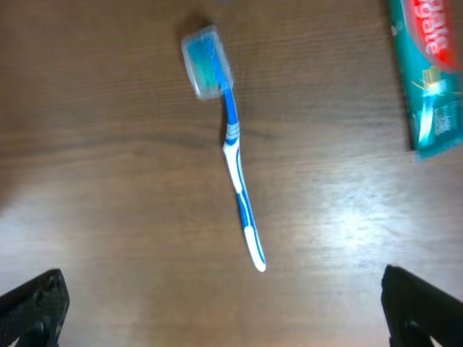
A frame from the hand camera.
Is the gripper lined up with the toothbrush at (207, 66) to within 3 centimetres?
No
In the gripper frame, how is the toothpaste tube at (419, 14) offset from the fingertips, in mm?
You'd move 106 millimetres right, 78 millimetres up and 111 millimetres forward.
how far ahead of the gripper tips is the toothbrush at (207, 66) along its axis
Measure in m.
Roughly 0.125 metres ahead of the tips.
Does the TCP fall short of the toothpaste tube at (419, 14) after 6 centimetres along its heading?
Yes
